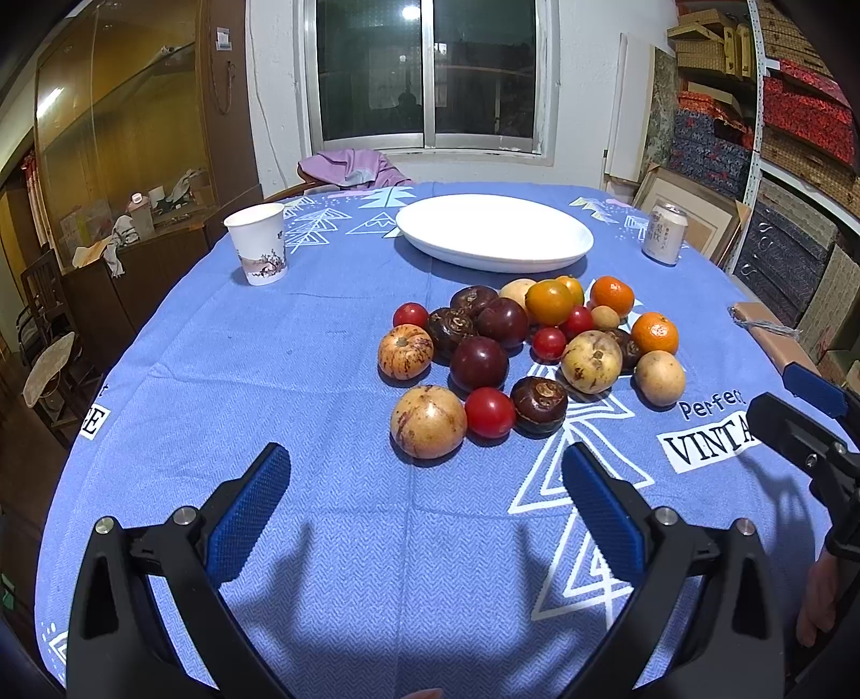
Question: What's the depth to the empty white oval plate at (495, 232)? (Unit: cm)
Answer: Looks like 43.7cm.

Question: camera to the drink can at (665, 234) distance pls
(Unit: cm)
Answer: Its depth is about 37.6cm.

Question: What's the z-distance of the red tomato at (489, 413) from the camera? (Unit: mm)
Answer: Around 187mm.

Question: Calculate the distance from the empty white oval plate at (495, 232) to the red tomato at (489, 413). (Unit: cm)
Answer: It comes to 33.1cm.

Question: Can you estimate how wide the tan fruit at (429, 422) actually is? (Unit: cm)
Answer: About 4.3cm across.

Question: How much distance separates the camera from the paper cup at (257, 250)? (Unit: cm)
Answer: Maybe 32.1cm.

